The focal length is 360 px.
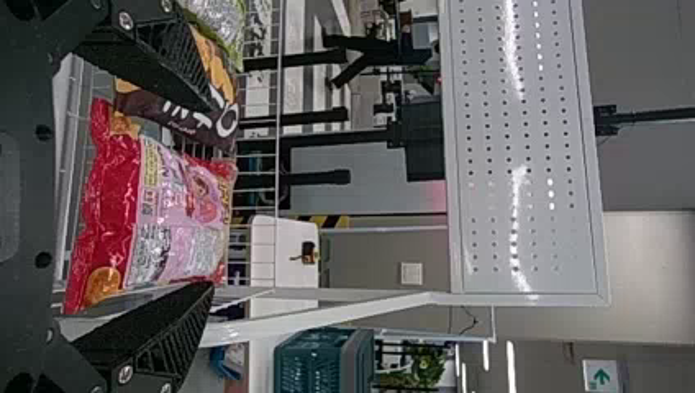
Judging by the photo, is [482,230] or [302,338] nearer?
[482,230]

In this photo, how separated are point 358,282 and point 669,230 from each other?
1690 millimetres

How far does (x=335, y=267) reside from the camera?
7.090 ft

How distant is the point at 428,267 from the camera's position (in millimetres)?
2057

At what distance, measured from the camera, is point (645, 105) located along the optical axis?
2229 mm

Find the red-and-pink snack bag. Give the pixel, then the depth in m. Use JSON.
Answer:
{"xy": [156, 216], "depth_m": 0.336}

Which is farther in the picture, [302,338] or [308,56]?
[308,56]

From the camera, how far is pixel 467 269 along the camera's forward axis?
46.6cm

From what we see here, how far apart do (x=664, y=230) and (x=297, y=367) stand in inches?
79.47

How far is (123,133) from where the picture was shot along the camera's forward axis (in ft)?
1.050

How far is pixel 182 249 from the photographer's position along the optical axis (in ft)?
1.208

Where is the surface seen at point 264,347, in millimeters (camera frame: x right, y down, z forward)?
(-241, 418, 968)

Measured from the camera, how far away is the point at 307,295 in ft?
1.623

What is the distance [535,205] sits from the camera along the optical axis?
0.463 m

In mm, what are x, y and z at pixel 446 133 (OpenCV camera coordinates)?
(130, -85, 493)

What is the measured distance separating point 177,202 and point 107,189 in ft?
0.220

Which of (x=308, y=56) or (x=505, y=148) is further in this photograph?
(x=308, y=56)

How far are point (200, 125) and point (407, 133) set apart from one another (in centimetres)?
108.0
